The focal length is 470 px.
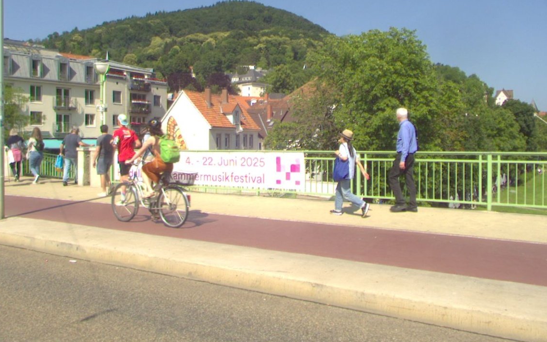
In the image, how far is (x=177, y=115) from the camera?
52141mm

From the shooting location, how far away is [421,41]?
2953 cm

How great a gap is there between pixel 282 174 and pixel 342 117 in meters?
20.1

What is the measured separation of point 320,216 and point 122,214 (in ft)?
11.3

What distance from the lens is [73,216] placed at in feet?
27.7

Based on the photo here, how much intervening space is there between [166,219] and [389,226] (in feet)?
11.7

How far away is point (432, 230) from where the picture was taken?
7193mm

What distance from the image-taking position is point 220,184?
11.7m

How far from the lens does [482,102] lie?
5151cm

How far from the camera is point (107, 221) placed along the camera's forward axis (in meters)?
7.95

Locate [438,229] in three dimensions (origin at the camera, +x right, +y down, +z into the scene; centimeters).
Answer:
(246, 83, 724)

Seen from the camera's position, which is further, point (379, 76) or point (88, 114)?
point (88, 114)

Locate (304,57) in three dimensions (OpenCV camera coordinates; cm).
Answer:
(236, -839, 3585)

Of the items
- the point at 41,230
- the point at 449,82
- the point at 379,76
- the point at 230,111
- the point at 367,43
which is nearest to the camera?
the point at 41,230

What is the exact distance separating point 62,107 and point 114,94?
6624 millimetres

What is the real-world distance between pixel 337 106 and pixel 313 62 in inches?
146

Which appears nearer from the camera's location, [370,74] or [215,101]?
[370,74]

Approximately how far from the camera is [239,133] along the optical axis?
56.8m

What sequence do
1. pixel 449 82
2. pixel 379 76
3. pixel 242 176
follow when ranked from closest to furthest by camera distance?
pixel 242 176 → pixel 379 76 → pixel 449 82

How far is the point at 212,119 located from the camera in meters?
51.4

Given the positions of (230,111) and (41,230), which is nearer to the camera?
(41,230)

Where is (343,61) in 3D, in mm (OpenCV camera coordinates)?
(5152, -7775, 34894)

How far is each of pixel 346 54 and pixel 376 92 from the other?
21.3ft
